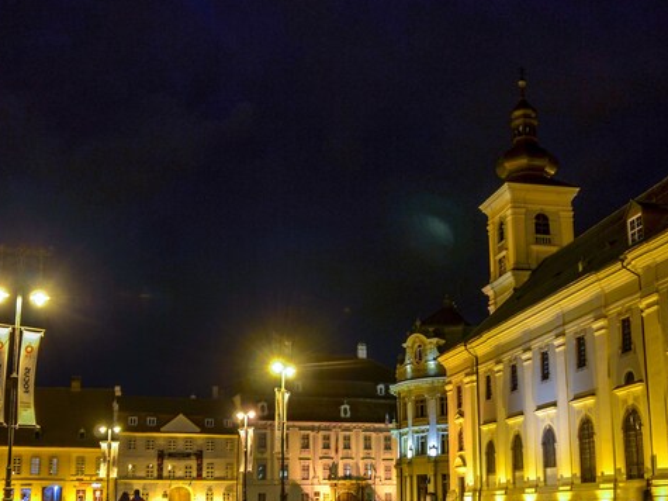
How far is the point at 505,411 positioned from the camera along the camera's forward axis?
192 ft

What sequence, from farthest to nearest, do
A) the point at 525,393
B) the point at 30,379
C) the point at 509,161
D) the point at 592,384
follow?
the point at 509,161, the point at 525,393, the point at 592,384, the point at 30,379

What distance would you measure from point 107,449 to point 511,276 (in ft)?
113

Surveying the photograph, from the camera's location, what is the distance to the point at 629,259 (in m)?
41.2

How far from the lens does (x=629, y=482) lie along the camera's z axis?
41.7 meters

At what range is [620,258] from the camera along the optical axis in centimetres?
4158

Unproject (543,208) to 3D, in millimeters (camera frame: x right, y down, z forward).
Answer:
(15086, -2977, 65710)

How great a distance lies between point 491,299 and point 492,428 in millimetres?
12591

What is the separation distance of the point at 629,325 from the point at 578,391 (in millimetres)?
6656

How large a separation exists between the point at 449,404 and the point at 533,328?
16.8 m

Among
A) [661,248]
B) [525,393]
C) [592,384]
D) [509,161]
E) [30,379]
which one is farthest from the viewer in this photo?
[509,161]

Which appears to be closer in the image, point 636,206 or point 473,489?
point 636,206

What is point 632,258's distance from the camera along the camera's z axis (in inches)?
1612

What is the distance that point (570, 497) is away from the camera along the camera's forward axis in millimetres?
47506

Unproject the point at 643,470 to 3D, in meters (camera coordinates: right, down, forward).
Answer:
(13.93, 9.91, 40.60)

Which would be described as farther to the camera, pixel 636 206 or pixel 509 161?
pixel 509 161

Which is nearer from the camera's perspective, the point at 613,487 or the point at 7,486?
the point at 7,486

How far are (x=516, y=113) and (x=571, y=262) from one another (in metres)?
16.7

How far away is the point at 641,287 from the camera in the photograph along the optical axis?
4082 cm

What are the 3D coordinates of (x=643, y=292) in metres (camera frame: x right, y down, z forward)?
(13.86, 1.86, 40.60)

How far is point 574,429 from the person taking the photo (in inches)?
1904

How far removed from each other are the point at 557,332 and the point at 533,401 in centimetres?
548

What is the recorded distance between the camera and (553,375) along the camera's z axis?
51328 millimetres
